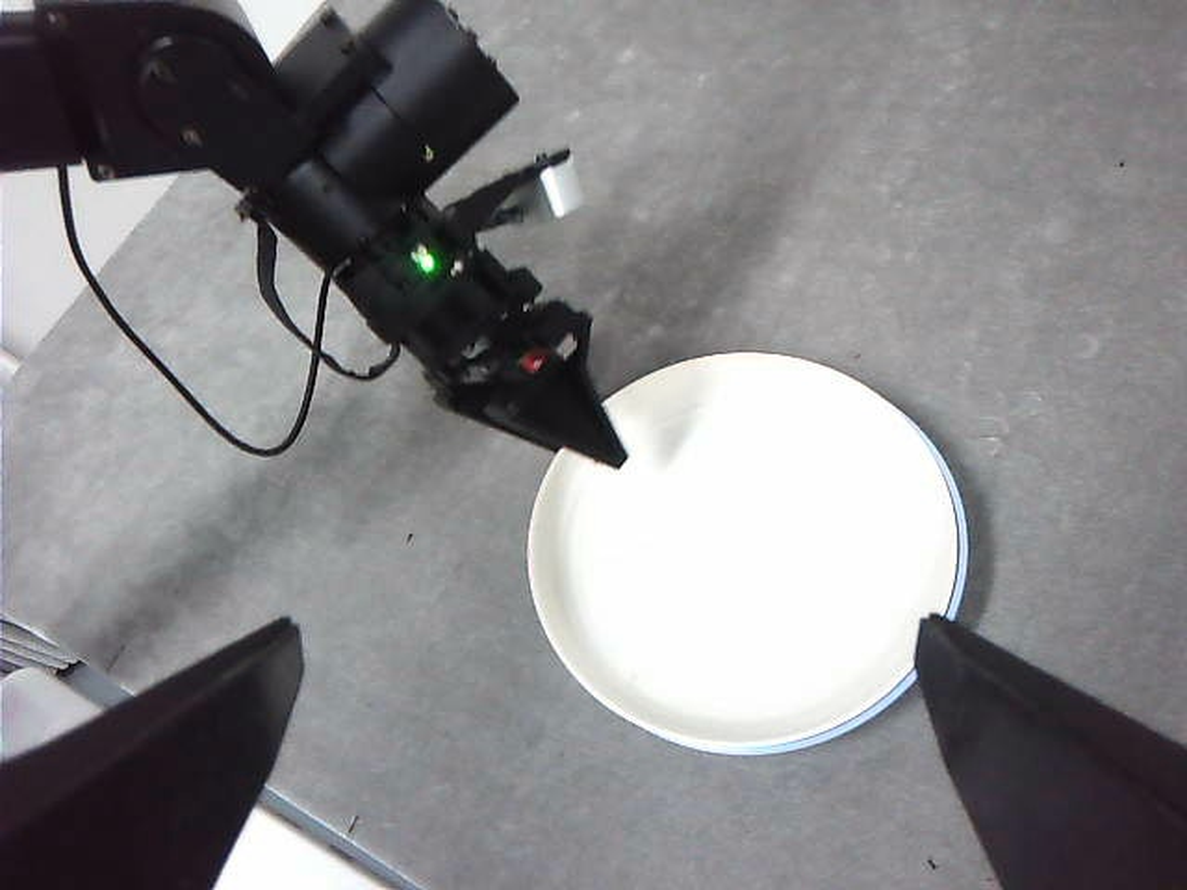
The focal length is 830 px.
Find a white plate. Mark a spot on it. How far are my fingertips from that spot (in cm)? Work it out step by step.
Where the fingertips would meet: pixel (615, 643), depth ≈ 12.3 cm
White plate: pixel (735, 584), depth ≈ 41.2 cm
Ahead = object depth - fingertip depth = 41.2 - 12.3 = 28.9 cm
Right of the fingertips ≈ 6.2 cm
Down from the fingertips ≈ 4.1 cm
Straight-line distance = √(ahead² + right² + down²) = √(28.9² + 6.2² + 4.1²) = 29.8 cm
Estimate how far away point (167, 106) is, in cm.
29.2
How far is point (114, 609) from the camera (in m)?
0.555
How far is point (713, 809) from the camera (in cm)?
37.1
